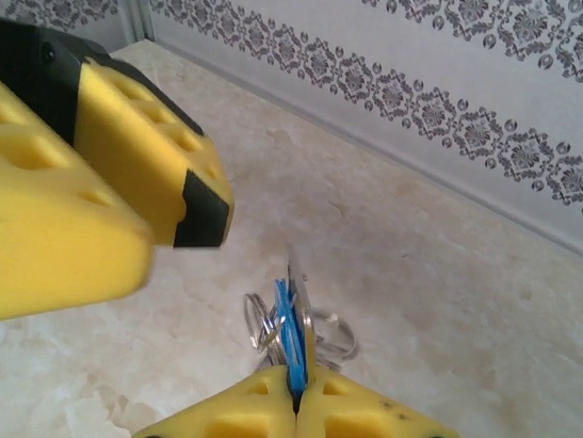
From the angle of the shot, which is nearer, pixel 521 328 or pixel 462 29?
pixel 521 328

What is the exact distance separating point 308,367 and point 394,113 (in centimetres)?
53.7

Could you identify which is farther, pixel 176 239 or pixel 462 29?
pixel 462 29

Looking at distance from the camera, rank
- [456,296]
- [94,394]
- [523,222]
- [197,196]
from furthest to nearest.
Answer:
[523,222] > [456,296] > [94,394] > [197,196]

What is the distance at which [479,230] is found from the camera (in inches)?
19.65

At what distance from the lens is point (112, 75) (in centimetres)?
12.9

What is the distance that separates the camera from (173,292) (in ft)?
1.382

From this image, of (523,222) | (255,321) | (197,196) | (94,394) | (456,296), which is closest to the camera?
(197,196)

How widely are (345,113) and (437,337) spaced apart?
1.162ft

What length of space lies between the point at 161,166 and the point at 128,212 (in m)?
0.040

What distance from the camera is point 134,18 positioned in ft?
2.549

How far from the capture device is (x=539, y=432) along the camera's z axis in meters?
0.347

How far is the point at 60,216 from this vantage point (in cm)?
7.1

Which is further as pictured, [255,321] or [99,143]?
[255,321]

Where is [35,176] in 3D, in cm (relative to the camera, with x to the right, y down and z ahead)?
(-4.4, -0.7, 7.2)

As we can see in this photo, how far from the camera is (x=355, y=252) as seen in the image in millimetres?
468

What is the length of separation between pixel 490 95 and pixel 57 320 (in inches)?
20.24

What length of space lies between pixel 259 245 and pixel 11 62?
357mm

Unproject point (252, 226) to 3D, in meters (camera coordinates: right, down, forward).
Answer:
(-0.045, 0.009, 0.485)

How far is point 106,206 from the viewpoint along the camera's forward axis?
0.257 feet

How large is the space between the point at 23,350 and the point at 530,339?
478 mm

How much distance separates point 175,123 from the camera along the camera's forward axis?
0.130 m

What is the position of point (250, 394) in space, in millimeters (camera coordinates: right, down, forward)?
(-8, 33, 77)
